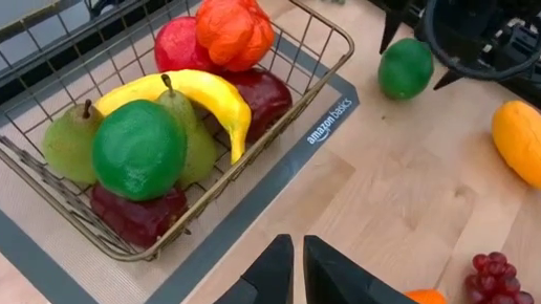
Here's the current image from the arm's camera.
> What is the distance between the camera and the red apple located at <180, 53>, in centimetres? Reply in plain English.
The camera is separated from the red apple located at <180, 53> by 35.2 cm.
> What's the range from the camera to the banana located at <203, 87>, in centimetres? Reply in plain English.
The banana located at <203, 87> lies at roughly 31.2 cm from the camera.
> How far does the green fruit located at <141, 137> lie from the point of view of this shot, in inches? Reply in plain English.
The green fruit located at <141, 137> sits 9.4 in from the camera.
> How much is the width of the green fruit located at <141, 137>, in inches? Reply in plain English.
The width across the green fruit located at <141, 137> works out to 2.5 in.
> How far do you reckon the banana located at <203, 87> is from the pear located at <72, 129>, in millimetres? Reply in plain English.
The banana located at <203, 87> and the pear located at <72, 129> are 119 mm apart.
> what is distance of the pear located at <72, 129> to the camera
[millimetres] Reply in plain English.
The pear located at <72, 129> appears at a camera distance of 289 mm.
